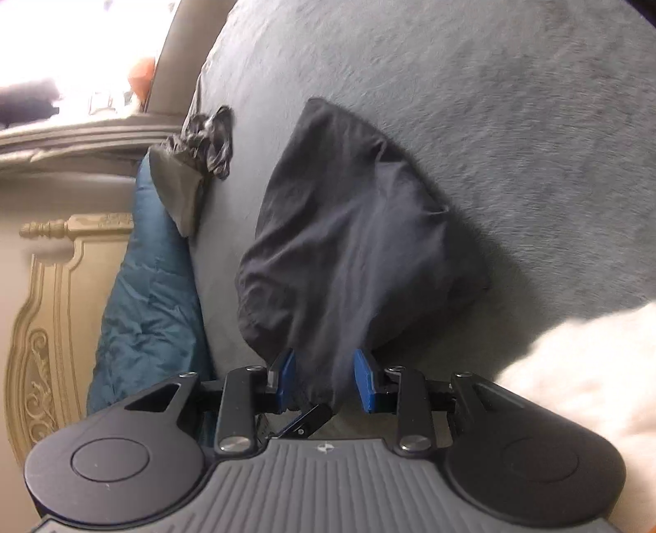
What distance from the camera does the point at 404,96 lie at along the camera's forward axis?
8.75 inches

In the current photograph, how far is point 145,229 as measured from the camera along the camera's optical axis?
810 mm

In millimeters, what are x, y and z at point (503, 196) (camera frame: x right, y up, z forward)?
(114, 46, 172)

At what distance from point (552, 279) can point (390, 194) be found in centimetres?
13.2

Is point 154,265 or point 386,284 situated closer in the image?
point 386,284

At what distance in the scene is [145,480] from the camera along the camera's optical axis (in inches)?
1.52

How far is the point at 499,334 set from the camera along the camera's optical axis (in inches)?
6.98

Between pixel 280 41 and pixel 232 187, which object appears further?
pixel 232 187

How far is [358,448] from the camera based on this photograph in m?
0.055

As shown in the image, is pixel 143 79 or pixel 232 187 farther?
pixel 143 79

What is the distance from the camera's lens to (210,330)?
26.90 inches

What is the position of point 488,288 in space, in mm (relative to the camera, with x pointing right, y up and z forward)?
(107, -13, 184)

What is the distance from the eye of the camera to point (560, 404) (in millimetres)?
136

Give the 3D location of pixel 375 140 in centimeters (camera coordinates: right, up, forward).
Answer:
(4.1, 10.8, 24.5)

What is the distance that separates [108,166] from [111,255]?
1.754 feet

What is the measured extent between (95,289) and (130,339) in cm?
57.2

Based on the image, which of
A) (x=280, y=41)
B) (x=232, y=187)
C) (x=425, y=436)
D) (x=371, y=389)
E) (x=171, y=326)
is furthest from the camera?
(x=171, y=326)

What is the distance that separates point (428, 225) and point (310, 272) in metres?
0.134

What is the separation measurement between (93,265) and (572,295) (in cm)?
154.5

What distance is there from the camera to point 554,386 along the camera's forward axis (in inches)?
5.57

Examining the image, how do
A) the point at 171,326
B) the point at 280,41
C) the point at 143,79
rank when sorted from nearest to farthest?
the point at 280,41 → the point at 171,326 → the point at 143,79

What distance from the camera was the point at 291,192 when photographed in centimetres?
31.0

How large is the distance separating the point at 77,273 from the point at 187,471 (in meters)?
1.480
